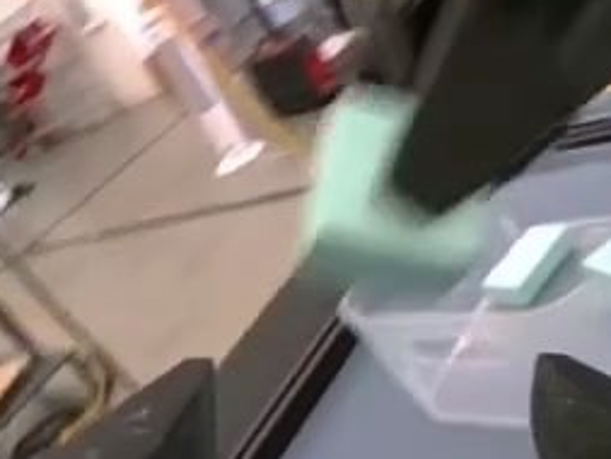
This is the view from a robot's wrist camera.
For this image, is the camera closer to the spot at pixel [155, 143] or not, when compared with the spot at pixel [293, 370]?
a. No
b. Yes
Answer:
a. No
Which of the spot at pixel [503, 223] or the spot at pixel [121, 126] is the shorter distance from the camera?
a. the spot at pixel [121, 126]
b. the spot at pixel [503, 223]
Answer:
b. the spot at pixel [503, 223]
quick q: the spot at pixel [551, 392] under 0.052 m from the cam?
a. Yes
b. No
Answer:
b. No
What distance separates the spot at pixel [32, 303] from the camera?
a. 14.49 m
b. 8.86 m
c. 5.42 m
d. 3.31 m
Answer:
d. 3.31 m
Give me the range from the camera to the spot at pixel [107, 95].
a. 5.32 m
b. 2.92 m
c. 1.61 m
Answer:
a. 5.32 m
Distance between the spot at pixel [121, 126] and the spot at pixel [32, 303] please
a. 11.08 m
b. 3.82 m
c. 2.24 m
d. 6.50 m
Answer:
c. 2.24 m
